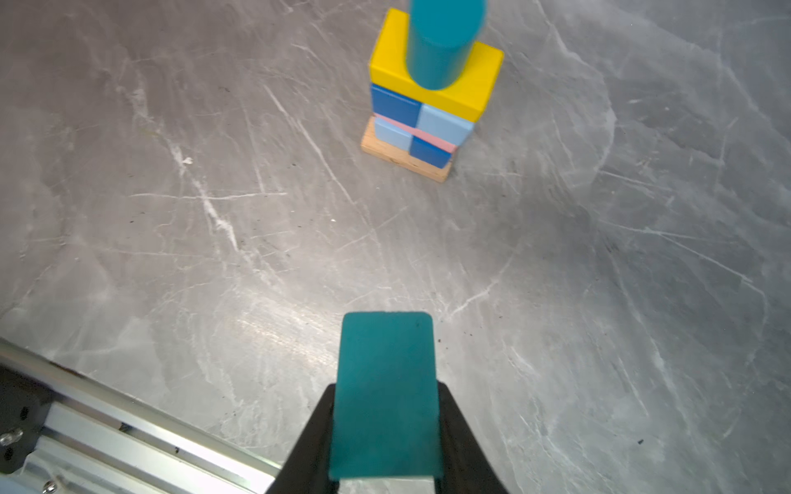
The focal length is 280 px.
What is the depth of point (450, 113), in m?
0.147
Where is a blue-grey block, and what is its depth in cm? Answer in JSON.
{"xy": [446, 126], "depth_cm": 15.8}
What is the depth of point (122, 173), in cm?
24.3
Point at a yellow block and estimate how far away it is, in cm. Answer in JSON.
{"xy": [462, 98], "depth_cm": 13.6}
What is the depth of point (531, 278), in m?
0.238
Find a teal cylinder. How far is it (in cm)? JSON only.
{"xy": [446, 23], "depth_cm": 10.6}
